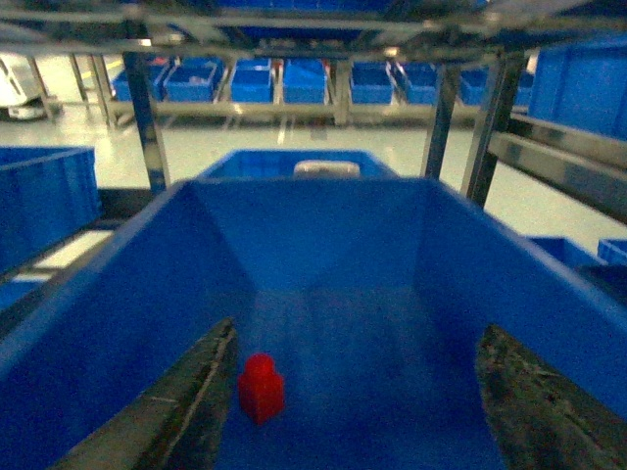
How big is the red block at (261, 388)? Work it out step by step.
Physical size ≈ 6.4 cm
Endpoints: (261, 353), (261, 424)
Size in the image = 424 − 353 = 71 px
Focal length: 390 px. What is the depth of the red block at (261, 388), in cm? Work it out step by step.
Depth = focal length × physical size ÷ size in the image = 390 × 6.4 ÷ 71 = 35.2 cm
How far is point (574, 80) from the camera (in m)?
0.802
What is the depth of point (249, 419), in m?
0.364
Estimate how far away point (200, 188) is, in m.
0.518
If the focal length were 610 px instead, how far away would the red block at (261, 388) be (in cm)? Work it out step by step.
Depth = focal length × physical size ÷ size in the image = 610 × 6.4 ÷ 71 = 55.0 cm
